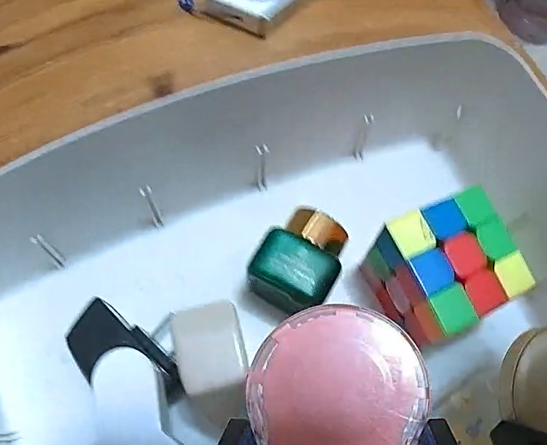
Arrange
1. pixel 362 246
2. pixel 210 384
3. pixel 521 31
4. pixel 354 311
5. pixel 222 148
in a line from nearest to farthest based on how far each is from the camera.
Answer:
pixel 354 311
pixel 210 384
pixel 222 148
pixel 362 246
pixel 521 31

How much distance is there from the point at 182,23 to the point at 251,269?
20.7cm

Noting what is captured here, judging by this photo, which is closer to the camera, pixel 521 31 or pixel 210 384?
pixel 210 384

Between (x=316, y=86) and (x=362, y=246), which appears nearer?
(x=316, y=86)

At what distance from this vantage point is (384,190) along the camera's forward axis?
0.243 m

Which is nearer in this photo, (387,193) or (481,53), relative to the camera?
(481,53)

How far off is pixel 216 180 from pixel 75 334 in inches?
3.86

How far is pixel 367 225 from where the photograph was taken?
9.18 inches

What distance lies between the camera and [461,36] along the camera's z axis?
0.608ft

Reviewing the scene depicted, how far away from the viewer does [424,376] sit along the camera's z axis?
0.324 ft

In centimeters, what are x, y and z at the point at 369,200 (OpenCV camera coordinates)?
(5.1, -1.3, 24.0)

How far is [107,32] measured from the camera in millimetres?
295

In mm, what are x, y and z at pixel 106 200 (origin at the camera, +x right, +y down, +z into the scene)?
(-76, -12, 195)

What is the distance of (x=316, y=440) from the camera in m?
0.093

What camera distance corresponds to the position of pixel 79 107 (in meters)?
0.265

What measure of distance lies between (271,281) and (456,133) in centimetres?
14.2

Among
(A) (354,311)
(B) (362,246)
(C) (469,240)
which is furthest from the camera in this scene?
(B) (362,246)

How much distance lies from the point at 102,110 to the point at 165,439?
201 millimetres

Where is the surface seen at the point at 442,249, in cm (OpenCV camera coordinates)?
(6.8, 1.0, 17.3)

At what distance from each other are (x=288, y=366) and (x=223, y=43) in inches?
9.76

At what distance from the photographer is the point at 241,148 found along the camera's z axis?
205 mm

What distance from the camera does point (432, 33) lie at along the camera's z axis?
12.09 inches

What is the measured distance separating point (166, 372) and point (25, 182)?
99 mm
